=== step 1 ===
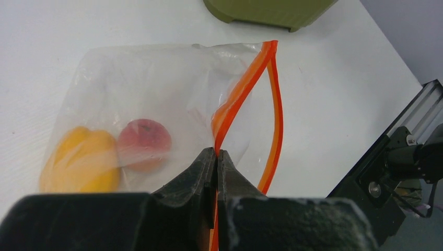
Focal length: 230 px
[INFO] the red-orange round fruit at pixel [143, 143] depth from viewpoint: 30.2 centimeters
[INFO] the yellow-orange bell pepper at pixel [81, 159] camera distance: 25.8 centimeters
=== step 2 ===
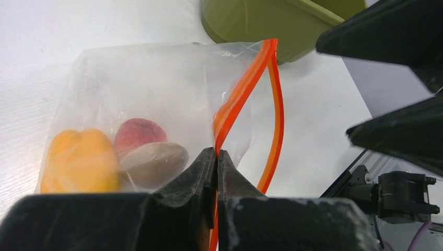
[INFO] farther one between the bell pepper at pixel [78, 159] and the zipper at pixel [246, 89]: The bell pepper
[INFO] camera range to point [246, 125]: 41.2 centimeters
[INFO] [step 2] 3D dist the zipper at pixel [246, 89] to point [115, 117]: 23.2 centimeters
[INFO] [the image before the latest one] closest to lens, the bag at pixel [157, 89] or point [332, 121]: The bag at pixel [157, 89]
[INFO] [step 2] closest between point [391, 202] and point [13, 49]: Point [13, 49]
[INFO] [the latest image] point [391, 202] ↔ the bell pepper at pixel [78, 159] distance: 48.6 centimeters
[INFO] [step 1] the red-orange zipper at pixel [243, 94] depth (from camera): 15.2 centimeters
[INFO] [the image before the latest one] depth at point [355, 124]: 46.3 centimeters
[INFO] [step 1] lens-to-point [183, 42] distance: 38.0 centimeters
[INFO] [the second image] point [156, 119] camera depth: 33.8 centimeters
